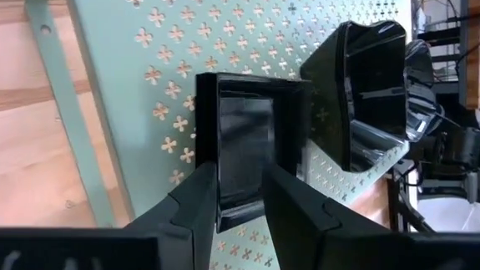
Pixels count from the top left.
[request] To point my fingers straight at the square plate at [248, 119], up or down in my image?
A. down
B. up
[reply] B. up
[request] How far must I translate sideways so my jaws align with the square plate? [cm]
[reply] 0.4 centimeters to the right
[request] How far does the square plate lie from the point of view of this shot?
A. 13.5 centimeters
B. 6.2 centimeters
[reply] A. 13.5 centimeters
